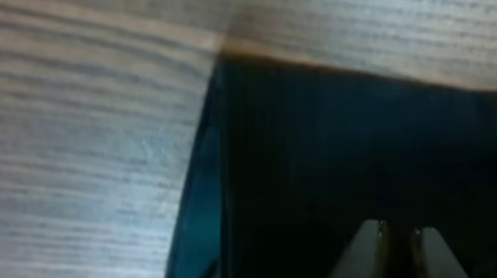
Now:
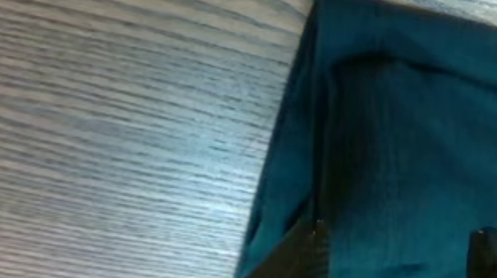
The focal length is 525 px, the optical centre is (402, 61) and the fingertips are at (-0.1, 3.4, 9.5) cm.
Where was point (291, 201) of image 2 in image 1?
[204, 262]
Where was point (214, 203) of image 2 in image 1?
[126, 267]
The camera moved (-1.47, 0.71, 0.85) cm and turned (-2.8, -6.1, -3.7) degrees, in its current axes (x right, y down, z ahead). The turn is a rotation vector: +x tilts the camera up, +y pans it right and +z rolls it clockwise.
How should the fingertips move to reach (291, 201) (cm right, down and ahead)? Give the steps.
Match in image 1: (204, 262)
Lens distortion: small
With the camera's turn undone = (204, 262) rotated by (2.8, 6.1, 3.7) degrees = (257, 216)
Disparity in x = 257 - 291 = -34 px
Pixels from centre = 257 - 402 = -145 px
Depth = (focal length · move right - pixels from centre · move ahead) / disparity = (525 · (-1.47) - (-145) · 0.85) / (-34) = (-771.75 - (-123.25)) / (-34) = -648.5 / (-34) = 19.1 cm
Right of the camera = (x - centre x) · depth / focal length = (291 - 402) · 19.1 / 525 = -4.0 cm
Down from the camera = (y - centre y) · depth / focal length = (201 - 61) · 19.1 / 525 = 5.1 cm
Offset = (right, down, depth) - fingertips = (-4.0, 5.1, 19.1) - (-0.1, 3.4, 9.5) = (-3.9, 1.7, 9.6) cm
Is that point where the fingertips would close? no
